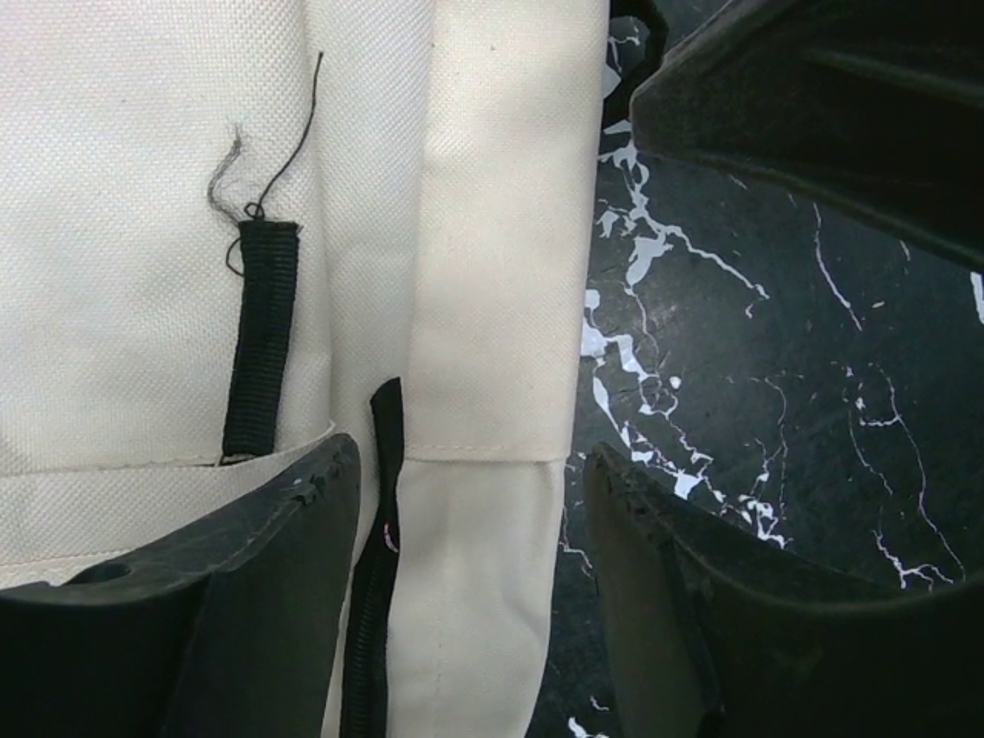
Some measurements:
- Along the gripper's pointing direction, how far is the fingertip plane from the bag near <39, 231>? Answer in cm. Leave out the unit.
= 1.2
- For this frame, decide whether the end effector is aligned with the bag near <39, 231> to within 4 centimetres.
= No
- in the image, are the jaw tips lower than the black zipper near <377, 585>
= No
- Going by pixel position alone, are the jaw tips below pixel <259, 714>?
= No
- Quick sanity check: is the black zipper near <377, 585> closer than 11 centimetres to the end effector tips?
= Yes
